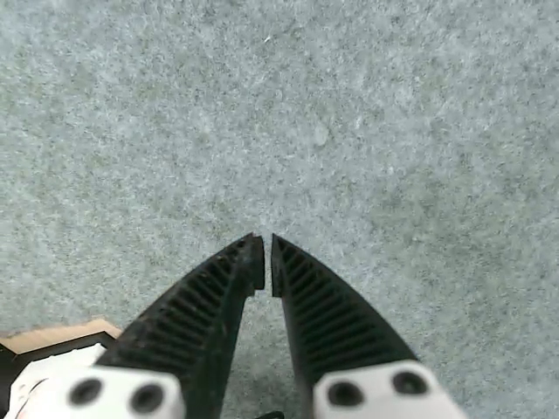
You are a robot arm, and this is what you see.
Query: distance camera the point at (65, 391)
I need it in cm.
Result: Roughly 7.4 cm.
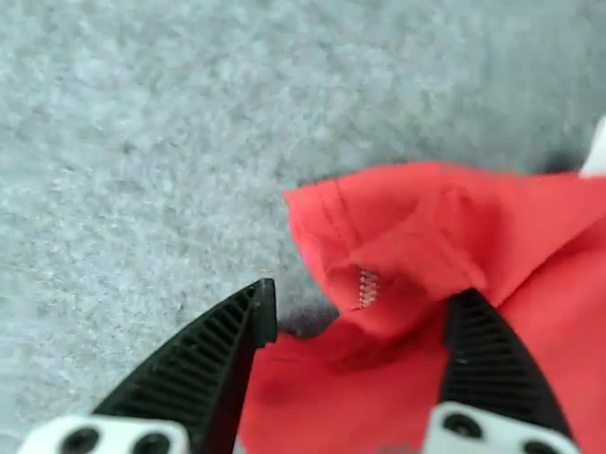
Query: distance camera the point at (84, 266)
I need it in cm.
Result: Roughly 16.3 cm.
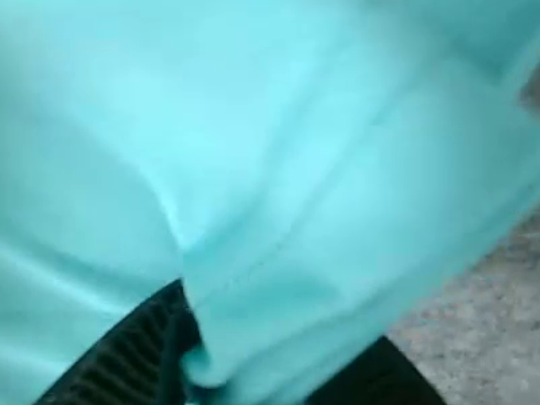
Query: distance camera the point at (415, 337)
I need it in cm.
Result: Roughly 12.2 cm.
